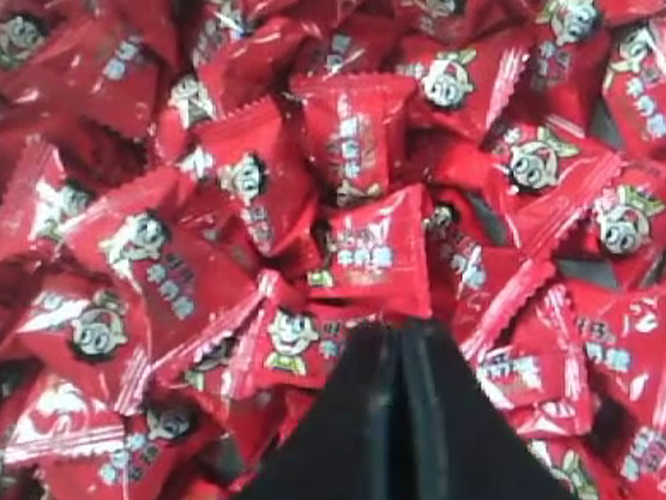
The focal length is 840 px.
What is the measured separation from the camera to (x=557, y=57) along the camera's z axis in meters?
0.182

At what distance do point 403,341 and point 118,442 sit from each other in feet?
0.386

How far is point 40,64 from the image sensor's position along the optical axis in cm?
20.4

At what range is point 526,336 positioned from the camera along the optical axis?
7.09 inches

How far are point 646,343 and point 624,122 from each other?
48mm

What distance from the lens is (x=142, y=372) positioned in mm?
202

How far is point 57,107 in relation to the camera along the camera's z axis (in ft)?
0.682

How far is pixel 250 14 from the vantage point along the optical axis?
19.1 centimetres

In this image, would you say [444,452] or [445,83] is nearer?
[444,452]

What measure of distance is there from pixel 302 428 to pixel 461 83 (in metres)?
0.118

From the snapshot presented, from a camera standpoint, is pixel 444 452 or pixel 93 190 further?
pixel 93 190

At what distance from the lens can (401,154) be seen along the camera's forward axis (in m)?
0.196

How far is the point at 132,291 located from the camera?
19.6 centimetres

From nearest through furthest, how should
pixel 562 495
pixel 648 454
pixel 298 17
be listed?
pixel 562 495, pixel 648 454, pixel 298 17

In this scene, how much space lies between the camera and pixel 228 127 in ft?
0.658

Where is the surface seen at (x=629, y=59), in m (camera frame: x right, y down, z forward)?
(0.065, -0.042, 0.177)

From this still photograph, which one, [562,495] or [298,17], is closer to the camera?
[562,495]

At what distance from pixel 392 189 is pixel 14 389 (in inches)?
4.18

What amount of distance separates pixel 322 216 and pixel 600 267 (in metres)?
0.064

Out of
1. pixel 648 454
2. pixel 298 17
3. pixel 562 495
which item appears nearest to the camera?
pixel 562 495

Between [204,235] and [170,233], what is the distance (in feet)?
0.033

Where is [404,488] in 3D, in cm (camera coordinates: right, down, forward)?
(0.8, 2.6, 9.7)

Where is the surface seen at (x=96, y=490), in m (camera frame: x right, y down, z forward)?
(-0.052, 0.053, 0.204)
